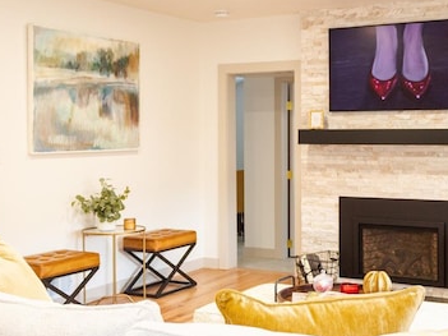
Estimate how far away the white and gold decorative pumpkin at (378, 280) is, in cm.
284.6
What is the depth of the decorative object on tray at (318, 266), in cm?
582.4
